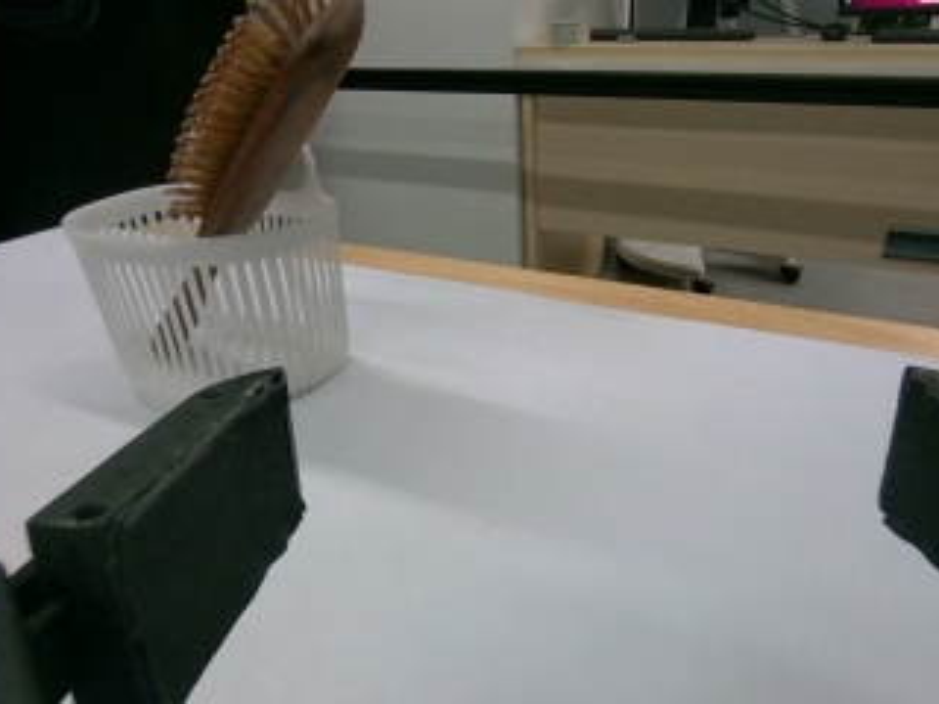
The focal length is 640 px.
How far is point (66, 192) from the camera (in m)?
1.376
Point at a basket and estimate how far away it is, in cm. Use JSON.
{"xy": [221, 306], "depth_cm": 30.4}
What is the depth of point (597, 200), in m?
1.504
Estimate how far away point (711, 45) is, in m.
1.292
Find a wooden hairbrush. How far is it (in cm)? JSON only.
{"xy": [277, 68], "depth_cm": 24.3}
